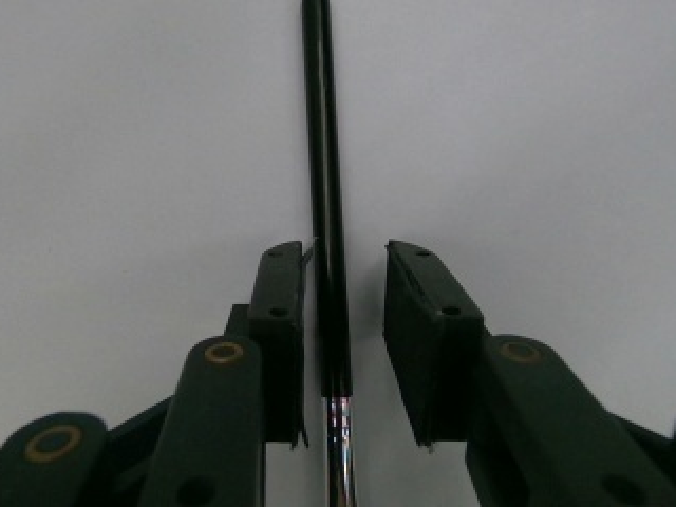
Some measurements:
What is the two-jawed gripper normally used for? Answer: Grasping and holding objects
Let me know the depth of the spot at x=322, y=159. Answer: 4.4 inches
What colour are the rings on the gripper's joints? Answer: The rings on the gripper's joints are a brassy gold colour.
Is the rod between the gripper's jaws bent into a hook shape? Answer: No, the rod between the jaws is straight.
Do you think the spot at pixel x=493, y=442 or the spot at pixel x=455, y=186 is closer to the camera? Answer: The spot at pixel x=493, y=442
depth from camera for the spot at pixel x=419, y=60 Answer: 4.7 inches
